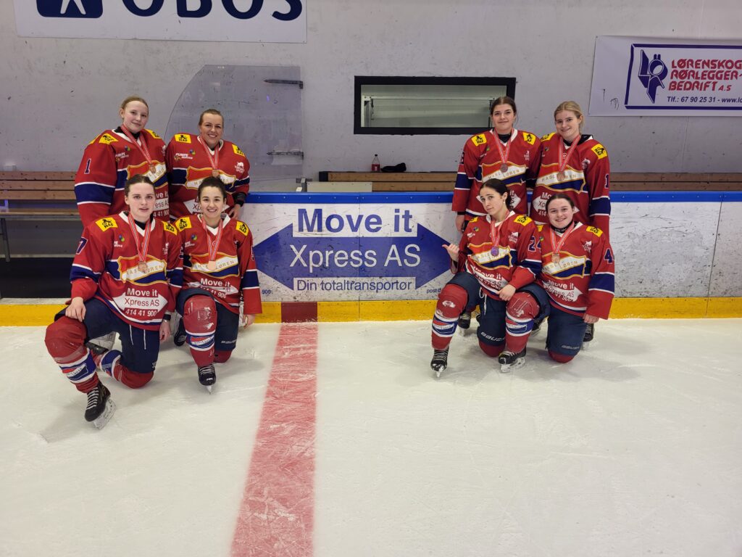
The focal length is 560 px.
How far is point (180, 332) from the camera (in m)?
4.196
